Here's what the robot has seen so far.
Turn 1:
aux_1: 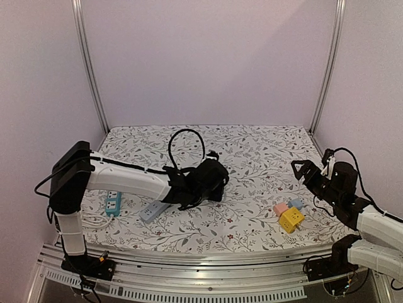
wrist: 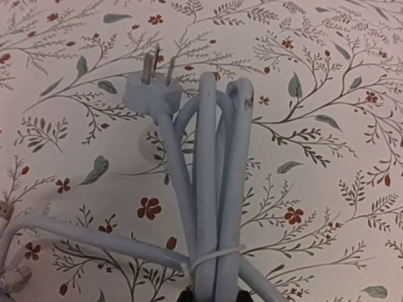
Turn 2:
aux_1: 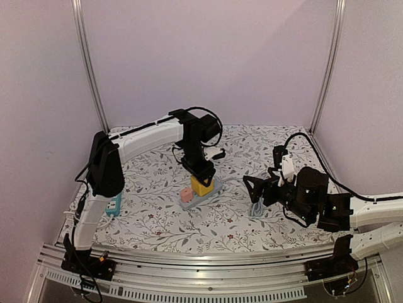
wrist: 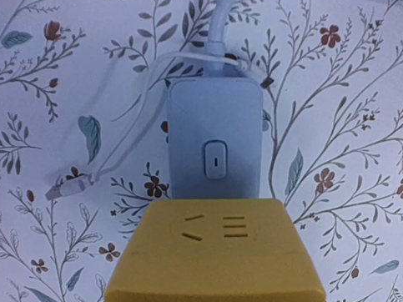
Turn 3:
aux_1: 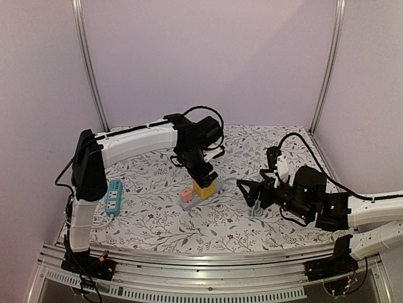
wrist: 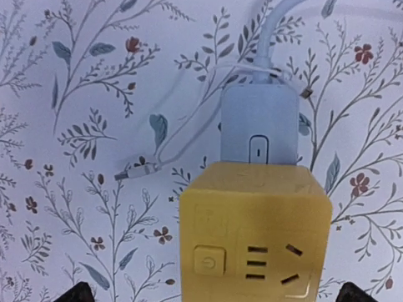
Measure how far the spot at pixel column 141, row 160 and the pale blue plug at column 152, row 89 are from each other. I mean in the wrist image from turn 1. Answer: Straight-line distance, the spot at pixel column 141, row 160 to the pale blue plug at column 152, row 89: 0.067 m.
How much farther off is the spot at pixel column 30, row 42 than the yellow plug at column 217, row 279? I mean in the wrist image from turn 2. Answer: Along the optical axis, the spot at pixel column 30, row 42 lies beyond the yellow plug at column 217, row 279 by 0.073 m.
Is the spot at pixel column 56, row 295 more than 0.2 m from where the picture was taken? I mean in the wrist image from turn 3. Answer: yep
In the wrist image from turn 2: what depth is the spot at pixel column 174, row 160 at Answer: The scene depth at the spot at pixel column 174, row 160 is 0.132 m.
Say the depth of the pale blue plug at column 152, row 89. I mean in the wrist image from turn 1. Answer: The depth of the pale blue plug at column 152, row 89 is 0.160 m.
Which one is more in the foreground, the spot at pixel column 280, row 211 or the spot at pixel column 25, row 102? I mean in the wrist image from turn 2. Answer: In the depth comparison of the spot at pixel column 280, row 211 and the spot at pixel column 25, row 102, the closer one is the spot at pixel column 280, row 211.
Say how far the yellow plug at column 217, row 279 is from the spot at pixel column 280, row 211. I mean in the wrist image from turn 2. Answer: The straight-line distance between the yellow plug at column 217, row 279 and the spot at pixel column 280, row 211 is 0.045 m.
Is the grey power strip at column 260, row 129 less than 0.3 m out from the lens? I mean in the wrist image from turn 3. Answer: yep
